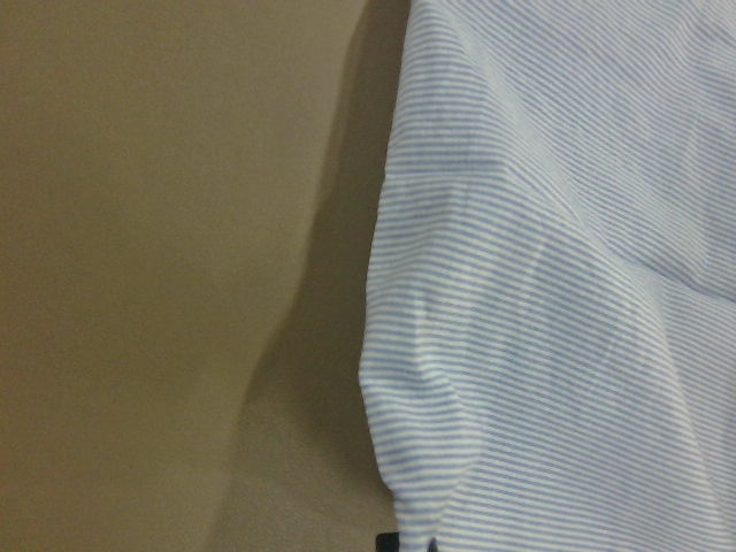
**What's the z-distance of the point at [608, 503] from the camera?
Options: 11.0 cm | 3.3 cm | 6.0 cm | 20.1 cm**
20.1 cm

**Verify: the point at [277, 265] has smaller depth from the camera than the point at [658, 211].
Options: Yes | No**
Yes

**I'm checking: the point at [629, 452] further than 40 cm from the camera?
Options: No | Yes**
No

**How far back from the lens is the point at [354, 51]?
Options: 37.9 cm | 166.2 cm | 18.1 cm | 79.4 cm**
18.1 cm

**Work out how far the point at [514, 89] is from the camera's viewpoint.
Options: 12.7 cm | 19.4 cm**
19.4 cm

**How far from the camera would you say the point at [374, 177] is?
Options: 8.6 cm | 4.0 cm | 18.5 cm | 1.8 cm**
18.5 cm

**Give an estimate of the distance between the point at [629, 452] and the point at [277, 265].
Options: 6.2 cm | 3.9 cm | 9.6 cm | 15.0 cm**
15.0 cm

